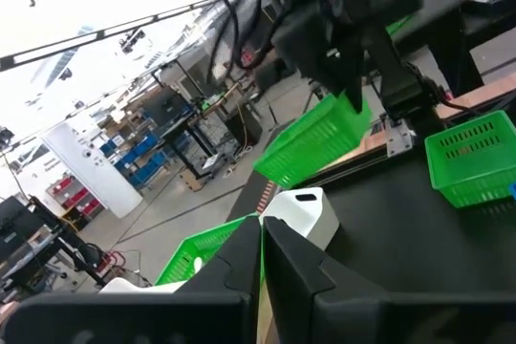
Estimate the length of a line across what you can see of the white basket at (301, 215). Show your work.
True size ≈ 15.3 cm
Edge pixels: (277, 194), (338, 228)
Apparent size = √((338 − 277)² + (228 − 194)²) = 70 px
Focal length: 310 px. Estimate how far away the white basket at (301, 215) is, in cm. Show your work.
Depth = focal length × true size / apparent size = 310 × 15.3 / 70 = 67.8 cm
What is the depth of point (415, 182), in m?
0.555
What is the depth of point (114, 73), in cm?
459.5
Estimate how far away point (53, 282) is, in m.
3.283
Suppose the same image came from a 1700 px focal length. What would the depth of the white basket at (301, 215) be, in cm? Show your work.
Depth = focal length × true size / apparent size = 1700 × 15.3 / 70 = 371.6 cm
